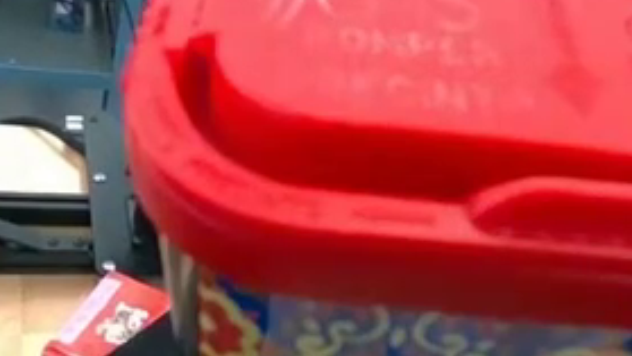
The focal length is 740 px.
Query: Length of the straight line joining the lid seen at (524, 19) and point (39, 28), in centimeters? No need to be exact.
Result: 225 cm
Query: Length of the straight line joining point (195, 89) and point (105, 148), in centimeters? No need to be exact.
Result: 65 cm
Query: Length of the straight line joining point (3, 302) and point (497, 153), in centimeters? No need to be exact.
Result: 55 cm
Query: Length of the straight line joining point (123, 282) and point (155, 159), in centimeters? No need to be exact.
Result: 39 cm
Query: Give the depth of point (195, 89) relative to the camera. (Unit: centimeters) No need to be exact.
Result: 5 cm
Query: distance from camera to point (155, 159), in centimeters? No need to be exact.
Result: 4 cm
